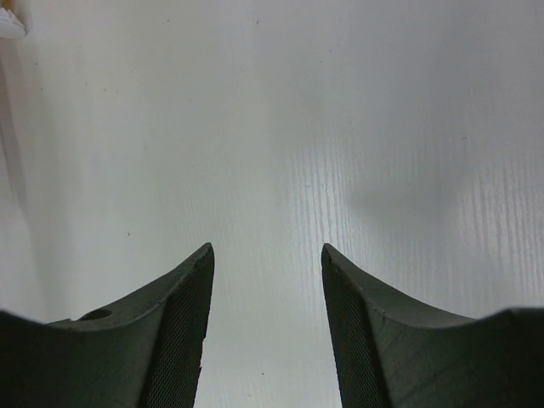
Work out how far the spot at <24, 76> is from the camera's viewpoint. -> That's 37.0 cm.
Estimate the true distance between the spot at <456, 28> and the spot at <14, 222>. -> Approximately 52.1 cm.
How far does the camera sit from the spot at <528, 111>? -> I'd estimate 16.0 cm.
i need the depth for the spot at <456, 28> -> About 16.9 cm.
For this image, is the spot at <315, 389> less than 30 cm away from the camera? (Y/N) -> Y
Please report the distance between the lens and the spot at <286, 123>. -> I'd estimate 22.3 cm.
